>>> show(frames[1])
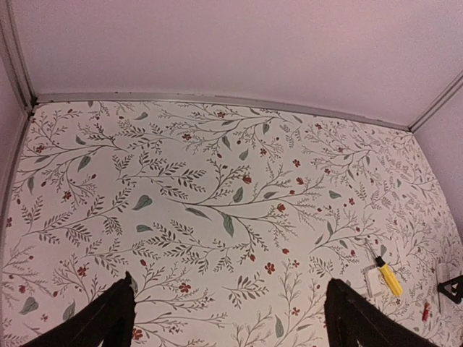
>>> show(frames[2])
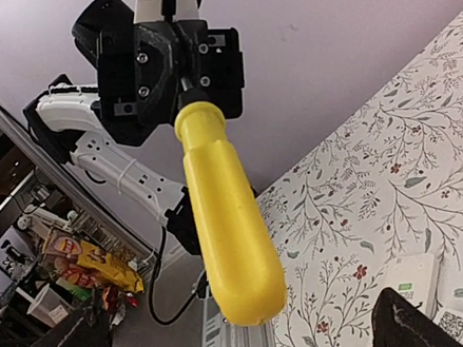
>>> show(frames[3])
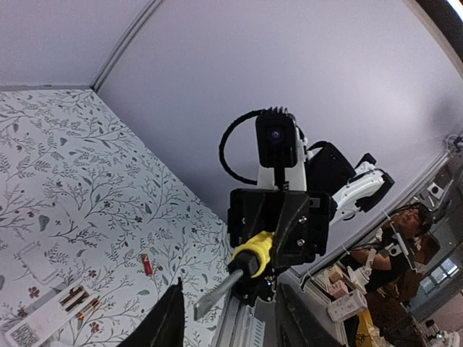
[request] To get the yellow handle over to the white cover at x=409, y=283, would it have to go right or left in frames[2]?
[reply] right
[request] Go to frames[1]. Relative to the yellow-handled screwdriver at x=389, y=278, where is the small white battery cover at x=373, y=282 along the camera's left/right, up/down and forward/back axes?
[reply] left: 4.0 cm; down: 0.1 cm; back: 0.3 cm
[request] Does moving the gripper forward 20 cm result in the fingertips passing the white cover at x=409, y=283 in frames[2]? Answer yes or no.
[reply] yes
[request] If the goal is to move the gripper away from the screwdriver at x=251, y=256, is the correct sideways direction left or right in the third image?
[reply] left
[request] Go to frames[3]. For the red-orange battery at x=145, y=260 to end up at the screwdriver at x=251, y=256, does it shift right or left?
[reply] right
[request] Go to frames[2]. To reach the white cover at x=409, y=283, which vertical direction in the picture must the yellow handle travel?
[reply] down
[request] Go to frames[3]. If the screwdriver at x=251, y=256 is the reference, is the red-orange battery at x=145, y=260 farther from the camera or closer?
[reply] farther
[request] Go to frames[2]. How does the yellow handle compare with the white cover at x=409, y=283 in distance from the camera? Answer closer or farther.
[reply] closer
